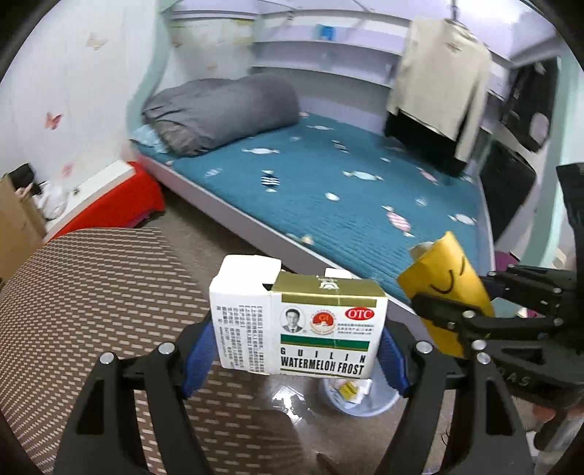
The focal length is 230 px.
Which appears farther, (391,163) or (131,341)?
(391,163)

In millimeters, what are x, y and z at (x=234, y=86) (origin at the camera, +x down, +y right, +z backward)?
(-910, -346, -1032)

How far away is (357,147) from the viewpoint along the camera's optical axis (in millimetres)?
1172

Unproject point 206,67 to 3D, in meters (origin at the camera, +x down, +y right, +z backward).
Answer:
(-1.339, -0.661, -1.204)

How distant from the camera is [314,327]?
0.09 m

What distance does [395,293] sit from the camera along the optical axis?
1.800ft

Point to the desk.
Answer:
(84, 292)

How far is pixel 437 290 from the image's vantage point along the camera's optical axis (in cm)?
12.4

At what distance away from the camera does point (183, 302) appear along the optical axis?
19.2 centimetres

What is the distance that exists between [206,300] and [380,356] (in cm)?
16.6

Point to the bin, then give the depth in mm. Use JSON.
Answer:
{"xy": [360, 398], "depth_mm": 684}

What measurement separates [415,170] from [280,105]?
2.862 ft

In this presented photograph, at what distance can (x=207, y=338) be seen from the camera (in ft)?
0.28

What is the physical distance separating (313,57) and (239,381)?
6.118ft

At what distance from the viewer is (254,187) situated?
809 millimetres

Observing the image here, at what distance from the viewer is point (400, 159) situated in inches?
44.21

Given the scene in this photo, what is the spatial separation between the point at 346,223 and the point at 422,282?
580 mm

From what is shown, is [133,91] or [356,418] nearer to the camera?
[356,418]

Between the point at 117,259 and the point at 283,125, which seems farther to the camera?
the point at 283,125
